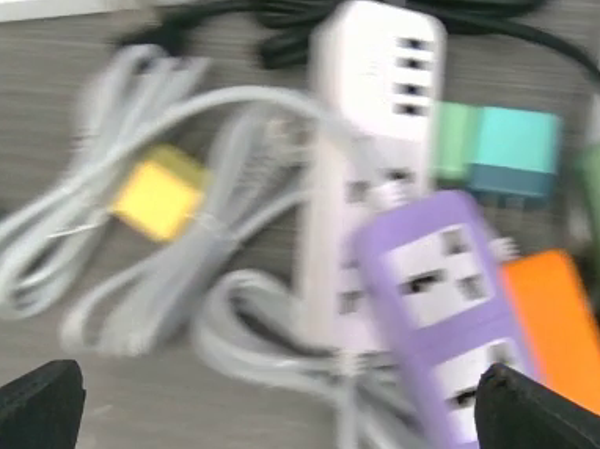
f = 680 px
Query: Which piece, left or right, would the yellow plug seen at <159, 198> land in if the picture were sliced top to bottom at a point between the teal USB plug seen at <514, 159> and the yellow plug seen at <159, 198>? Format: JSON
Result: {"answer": "left"}
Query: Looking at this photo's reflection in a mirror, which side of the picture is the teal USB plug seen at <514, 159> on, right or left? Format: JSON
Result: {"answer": "left"}
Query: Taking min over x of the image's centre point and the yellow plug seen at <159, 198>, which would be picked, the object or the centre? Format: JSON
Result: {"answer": "the object"}
